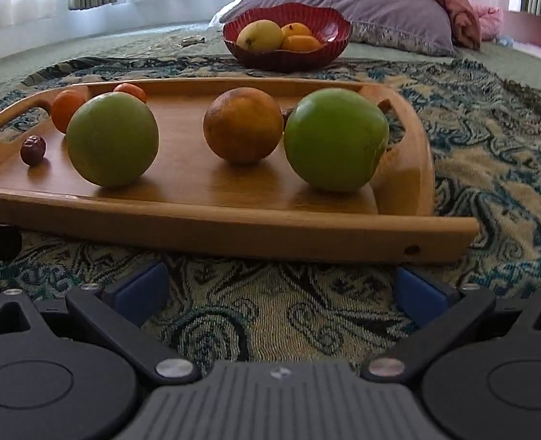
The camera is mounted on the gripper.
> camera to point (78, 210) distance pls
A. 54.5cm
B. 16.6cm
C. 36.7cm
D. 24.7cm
B
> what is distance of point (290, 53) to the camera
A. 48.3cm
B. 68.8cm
A
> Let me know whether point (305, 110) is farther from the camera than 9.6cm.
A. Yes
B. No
A
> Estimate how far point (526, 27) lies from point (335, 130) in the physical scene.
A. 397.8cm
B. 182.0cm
B
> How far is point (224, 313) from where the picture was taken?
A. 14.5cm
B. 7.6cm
A
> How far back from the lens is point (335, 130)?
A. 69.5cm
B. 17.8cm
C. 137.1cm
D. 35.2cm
B
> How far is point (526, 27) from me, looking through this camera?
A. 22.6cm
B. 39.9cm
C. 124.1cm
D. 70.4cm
C
